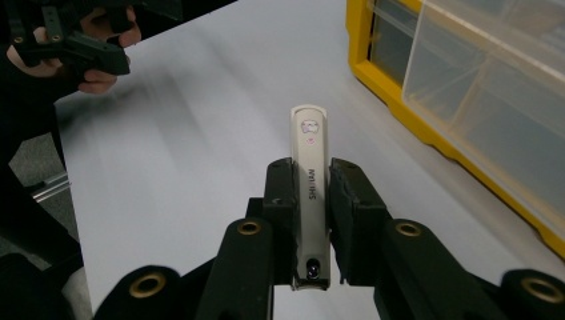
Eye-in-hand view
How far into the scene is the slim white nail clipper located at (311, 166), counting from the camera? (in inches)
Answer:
4 inches
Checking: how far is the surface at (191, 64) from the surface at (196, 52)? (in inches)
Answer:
1 inch
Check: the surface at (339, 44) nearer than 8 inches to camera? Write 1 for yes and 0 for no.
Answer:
0
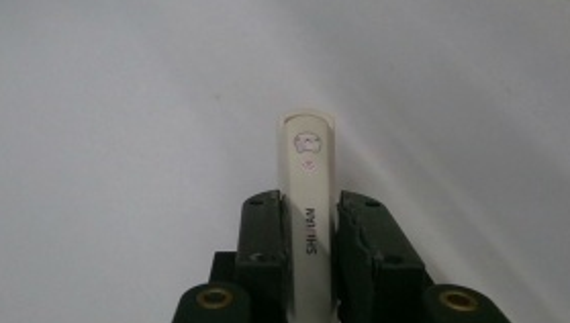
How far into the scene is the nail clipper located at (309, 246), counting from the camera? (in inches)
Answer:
3 inches
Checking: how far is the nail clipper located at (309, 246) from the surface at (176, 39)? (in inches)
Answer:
5 inches
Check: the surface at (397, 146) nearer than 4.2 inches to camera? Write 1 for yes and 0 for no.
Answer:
0
